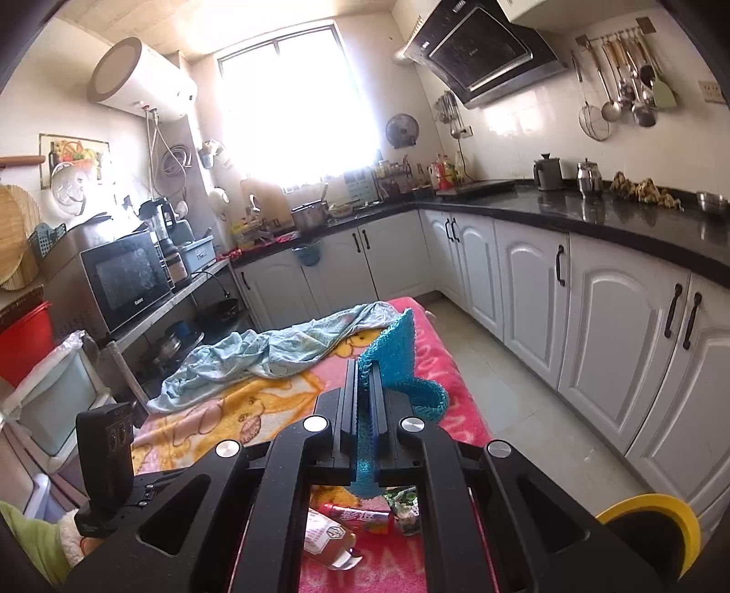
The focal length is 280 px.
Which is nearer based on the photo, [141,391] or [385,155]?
[141,391]

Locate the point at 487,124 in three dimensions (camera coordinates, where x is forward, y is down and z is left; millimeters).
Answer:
(1433, -1143, -813)

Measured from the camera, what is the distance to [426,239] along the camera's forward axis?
181.2 centimetres

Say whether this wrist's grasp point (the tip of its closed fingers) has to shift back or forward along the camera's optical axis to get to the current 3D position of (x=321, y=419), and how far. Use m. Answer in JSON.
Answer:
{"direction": "back", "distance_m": 0.051}

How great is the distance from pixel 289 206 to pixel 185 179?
0.862 metres

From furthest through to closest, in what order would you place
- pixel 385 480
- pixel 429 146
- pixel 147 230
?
pixel 429 146 > pixel 147 230 > pixel 385 480

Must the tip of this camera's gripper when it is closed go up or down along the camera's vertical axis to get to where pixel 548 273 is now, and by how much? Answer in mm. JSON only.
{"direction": "up", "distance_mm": 121}

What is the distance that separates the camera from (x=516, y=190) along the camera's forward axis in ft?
3.887

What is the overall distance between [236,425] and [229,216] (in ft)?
6.492

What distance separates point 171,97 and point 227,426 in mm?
2062

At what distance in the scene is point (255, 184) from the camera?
1984 mm

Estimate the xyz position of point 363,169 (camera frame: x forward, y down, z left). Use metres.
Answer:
(2.110, -1.067, -0.007)

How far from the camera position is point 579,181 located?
73.3 cm

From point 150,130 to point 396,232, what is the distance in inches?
74.58

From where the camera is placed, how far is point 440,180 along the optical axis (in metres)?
1.864

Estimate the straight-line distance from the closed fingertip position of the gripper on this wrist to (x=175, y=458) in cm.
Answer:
58.2

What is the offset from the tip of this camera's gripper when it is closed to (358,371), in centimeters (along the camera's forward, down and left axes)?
(-1.4, -0.7, 0.3)

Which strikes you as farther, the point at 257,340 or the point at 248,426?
the point at 257,340

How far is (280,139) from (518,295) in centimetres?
205.1

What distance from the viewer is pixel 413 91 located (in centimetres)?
193.4

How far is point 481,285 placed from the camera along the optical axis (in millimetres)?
1276

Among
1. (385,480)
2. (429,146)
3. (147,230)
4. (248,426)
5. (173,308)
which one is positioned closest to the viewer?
(385,480)

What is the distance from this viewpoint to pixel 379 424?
79 millimetres

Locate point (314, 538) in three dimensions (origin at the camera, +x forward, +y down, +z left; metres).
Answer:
(0.141, 0.168, 0.034)

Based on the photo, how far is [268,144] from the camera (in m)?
1.936

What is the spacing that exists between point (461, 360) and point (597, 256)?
928 millimetres

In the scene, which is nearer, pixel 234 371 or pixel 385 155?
pixel 234 371
